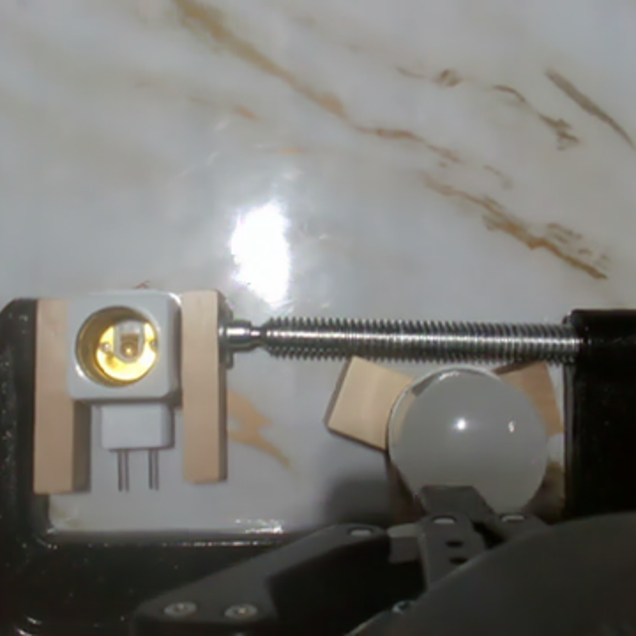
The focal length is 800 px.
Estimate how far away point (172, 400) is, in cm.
32.2
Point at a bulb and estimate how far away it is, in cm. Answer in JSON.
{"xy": [465, 423], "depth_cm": 26.0}
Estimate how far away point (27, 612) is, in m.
0.320
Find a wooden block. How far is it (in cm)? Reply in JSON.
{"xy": [202, 370], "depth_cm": 31.7}
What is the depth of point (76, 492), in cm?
33.4
